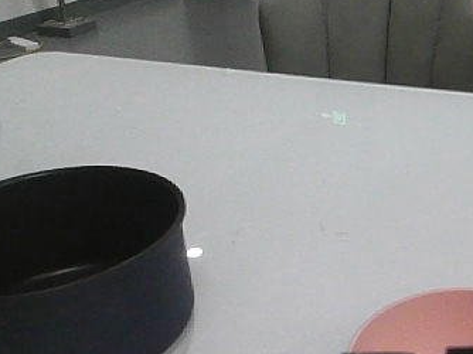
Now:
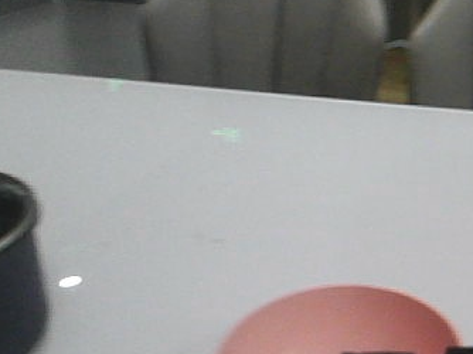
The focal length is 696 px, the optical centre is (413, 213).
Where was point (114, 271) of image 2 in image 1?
[244, 261]
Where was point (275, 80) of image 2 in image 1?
[386, 69]
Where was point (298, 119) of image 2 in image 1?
[410, 113]
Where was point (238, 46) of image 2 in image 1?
[349, 36]
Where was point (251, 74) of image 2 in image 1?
[360, 63]
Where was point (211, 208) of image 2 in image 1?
[331, 202]
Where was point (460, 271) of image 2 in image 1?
out of view
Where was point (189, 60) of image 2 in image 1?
[302, 50]
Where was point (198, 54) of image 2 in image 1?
[312, 45]
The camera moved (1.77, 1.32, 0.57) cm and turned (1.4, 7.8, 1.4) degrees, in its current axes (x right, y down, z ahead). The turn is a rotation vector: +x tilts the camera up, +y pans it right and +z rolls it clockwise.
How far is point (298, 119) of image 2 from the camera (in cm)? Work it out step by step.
Match in image 1: (410, 113)
Lens distortion: small
With the camera's turn undone = (410, 113) rotated by (-1.4, -7.8, -1.4) degrees = (313, 131)
Shift in x = 313 - 298 = 15 px
Pixels from centre = 313 - 413 = -100 px
Depth = (focal length * move right - pixels from centre * move ahead) / shift = (696 * 1.77 - (-100) * 0.57) / 15 = (1231.92 - (-57)) / 15 = 1288.92 / 15 = 85.9 cm
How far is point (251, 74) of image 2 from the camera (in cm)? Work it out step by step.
Match in image 1: (360, 63)
Lens distortion: small
With the camera's turn undone = (360, 63) rotated by (-1.4, -7.8, -1.4) degrees = (260, 80)
Shift in x = 260 - 251 = 9 px, too small to triangulate
Depth ~ 143.7 cm
